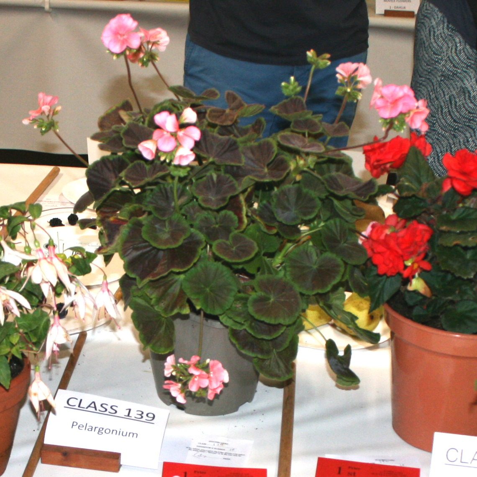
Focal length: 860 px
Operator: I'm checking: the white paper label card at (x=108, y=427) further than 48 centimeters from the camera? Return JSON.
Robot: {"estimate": true}
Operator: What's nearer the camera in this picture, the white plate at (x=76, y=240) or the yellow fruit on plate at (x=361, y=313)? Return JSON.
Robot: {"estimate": "yellow fruit on plate"}
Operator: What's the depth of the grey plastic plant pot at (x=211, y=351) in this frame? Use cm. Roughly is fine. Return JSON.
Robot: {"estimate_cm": 107}
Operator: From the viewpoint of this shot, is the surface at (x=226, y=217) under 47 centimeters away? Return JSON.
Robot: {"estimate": false}
